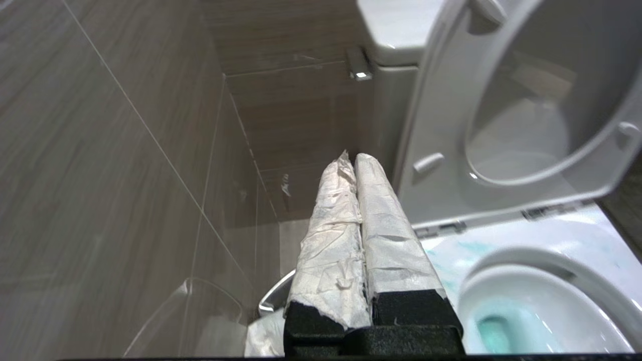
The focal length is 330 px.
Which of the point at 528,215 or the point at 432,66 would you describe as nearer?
the point at 432,66

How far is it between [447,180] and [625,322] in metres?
0.370

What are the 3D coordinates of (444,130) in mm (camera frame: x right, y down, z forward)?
(173, -76, 451)

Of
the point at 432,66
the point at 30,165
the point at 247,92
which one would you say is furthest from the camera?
the point at 247,92

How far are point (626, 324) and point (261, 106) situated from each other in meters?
0.796

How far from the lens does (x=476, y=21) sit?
0.353 m

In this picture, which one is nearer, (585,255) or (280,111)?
(585,255)

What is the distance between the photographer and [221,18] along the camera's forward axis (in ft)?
1.992

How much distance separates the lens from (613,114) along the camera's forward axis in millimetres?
491

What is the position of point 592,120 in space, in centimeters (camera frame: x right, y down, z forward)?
(42.1, -10.0, 49.8)

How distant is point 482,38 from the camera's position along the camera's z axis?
36.7cm

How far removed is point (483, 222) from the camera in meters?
0.572

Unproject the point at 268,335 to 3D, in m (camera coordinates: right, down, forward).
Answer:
(-0.098, 0.284, 0.611)

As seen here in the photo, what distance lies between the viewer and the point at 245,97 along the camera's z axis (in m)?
0.743

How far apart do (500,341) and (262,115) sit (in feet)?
2.325

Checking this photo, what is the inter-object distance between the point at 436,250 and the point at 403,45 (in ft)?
1.117

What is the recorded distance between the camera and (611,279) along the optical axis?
526 millimetres

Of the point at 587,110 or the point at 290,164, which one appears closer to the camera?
the point at 587,110

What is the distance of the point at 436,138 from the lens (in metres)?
0.460

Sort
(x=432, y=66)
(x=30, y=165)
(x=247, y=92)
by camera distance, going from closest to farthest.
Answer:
1. (x=30, y=165)
2. (x=432, y=66)
3. (x=247, y=92)

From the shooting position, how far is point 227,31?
627 millimetres

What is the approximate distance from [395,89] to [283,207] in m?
0.690

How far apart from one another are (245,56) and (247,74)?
0.137ft
